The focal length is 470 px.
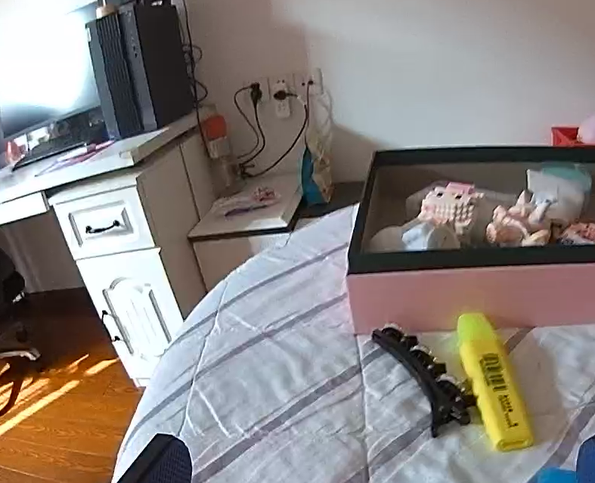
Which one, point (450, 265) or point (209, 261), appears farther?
point (209, 261)

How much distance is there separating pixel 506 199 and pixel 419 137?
1.124 meters

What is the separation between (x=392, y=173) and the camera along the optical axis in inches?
19.01

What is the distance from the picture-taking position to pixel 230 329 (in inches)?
13.07

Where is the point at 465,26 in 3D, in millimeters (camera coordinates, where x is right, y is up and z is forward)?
(481, 681, 1263)

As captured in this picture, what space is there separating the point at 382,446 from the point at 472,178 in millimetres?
338

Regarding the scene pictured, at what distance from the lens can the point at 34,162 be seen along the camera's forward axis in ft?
4.742

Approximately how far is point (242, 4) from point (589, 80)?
44.78 inches

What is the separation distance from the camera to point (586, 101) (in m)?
1.264

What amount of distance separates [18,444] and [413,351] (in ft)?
5.072

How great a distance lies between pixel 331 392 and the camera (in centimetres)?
25.6

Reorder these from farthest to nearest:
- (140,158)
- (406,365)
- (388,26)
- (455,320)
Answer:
(388,26)
(140,158)
(455,320)
(406,365)

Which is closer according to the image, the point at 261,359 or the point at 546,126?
the point at 261,359

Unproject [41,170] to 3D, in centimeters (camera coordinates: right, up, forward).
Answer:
(-78.5, 23.5, 125.5)

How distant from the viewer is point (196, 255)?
1321mm

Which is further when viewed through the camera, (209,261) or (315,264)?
(209,261)

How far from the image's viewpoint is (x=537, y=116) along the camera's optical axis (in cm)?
132.5

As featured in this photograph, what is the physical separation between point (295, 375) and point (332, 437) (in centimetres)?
5.7

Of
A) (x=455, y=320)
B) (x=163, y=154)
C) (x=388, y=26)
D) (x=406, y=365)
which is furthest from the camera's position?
(x=388, y=26)

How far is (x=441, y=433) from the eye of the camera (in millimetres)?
213

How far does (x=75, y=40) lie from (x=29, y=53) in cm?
21.9

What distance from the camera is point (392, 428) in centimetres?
22.2

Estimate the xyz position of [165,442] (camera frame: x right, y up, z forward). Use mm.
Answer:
(-32, -45, 98)
